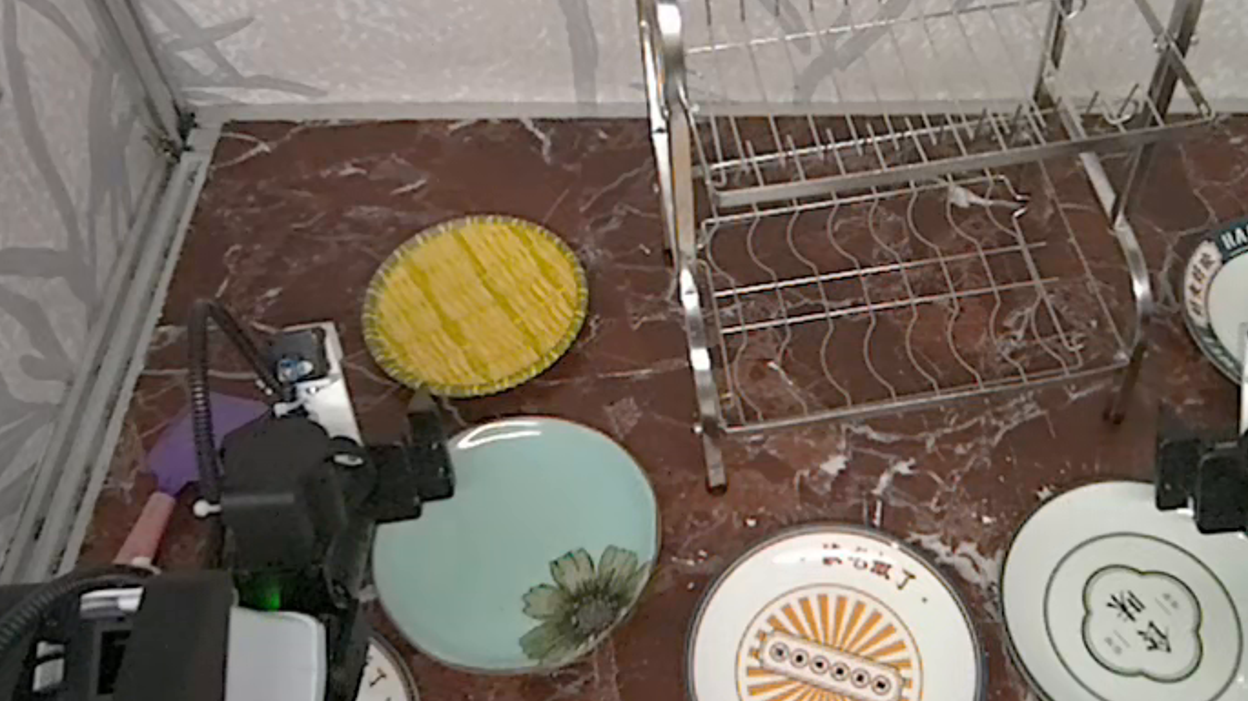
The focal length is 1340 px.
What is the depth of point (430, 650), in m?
0.892
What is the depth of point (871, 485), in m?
0.996
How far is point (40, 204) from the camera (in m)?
1.083
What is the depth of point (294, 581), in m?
0.741
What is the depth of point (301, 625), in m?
0.688
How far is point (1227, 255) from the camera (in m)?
1.126
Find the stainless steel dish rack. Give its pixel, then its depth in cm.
(899, 170), 75.9 cm
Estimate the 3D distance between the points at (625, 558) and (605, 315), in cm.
22.5
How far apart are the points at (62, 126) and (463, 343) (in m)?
0.388
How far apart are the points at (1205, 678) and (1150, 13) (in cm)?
44.3
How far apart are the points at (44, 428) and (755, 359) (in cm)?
57.5
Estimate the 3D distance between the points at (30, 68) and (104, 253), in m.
0.190
